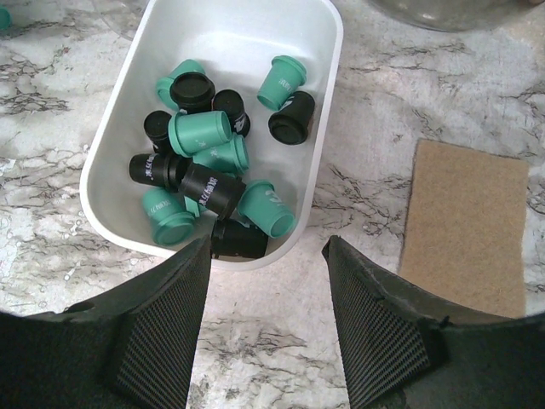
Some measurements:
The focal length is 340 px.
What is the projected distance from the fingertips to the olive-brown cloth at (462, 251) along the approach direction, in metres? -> 0.071
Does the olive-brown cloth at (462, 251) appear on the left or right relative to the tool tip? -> right
